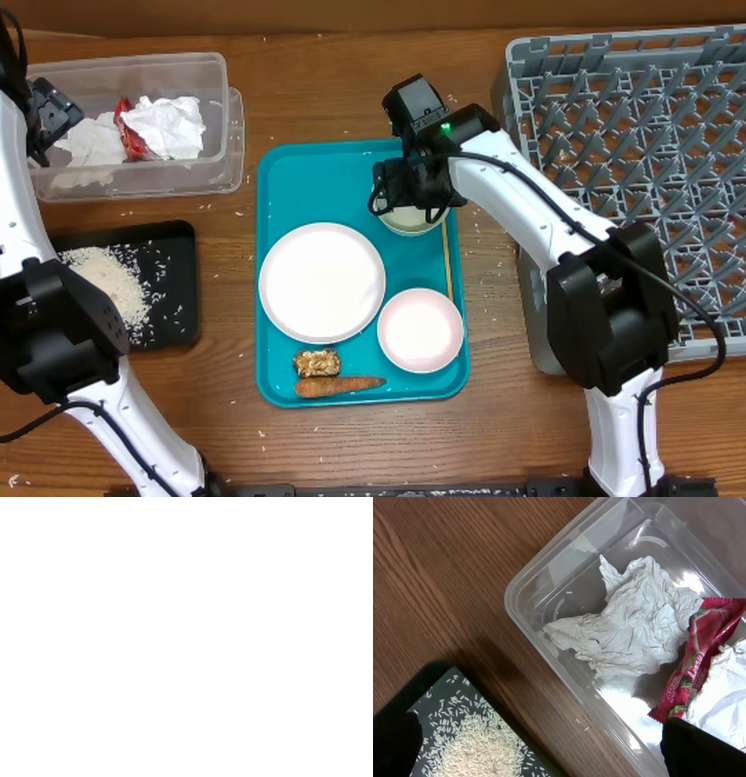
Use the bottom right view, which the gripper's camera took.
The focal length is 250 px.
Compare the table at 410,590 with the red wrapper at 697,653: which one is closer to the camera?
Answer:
the red wrapper
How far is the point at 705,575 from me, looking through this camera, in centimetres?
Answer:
about 27.9 centimetres
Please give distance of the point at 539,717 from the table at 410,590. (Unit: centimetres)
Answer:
about 21.0 centimetres
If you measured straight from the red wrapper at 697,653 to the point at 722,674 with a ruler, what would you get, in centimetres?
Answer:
about 2.9 centimetres
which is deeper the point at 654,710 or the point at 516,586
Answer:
the point at 654,710
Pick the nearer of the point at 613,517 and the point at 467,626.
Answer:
the point at 613,517
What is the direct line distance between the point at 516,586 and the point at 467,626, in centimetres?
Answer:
about 13.2 centimetres
